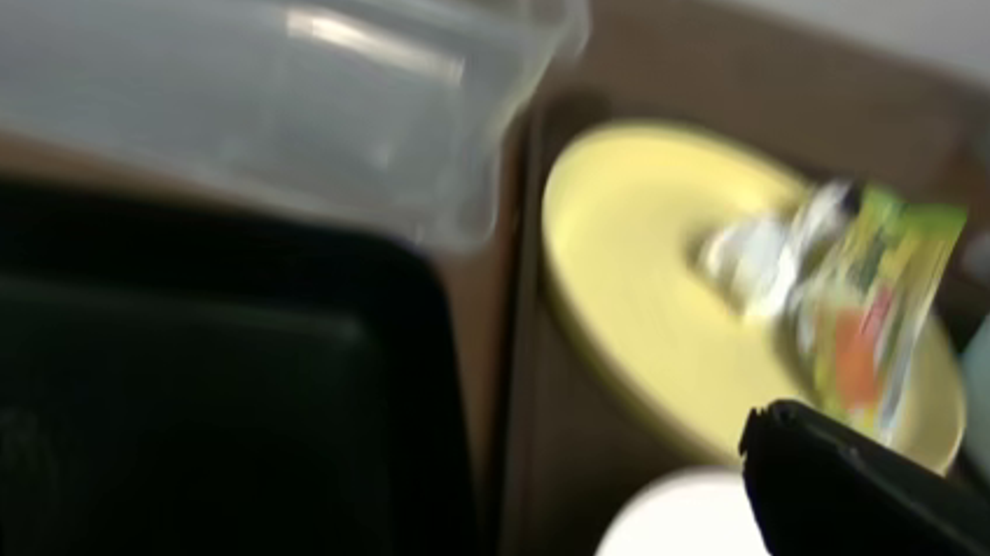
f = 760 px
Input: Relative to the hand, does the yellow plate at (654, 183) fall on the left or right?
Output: right
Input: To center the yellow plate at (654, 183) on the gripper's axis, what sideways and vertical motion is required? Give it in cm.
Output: right 12.8; down 9.3
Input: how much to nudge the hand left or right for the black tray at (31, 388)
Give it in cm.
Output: left 10.4
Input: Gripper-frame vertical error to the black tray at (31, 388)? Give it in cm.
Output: down 7.9
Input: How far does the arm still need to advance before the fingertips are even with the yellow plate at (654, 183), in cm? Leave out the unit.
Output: 26.0
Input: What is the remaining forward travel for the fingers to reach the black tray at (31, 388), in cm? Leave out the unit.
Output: 9.8
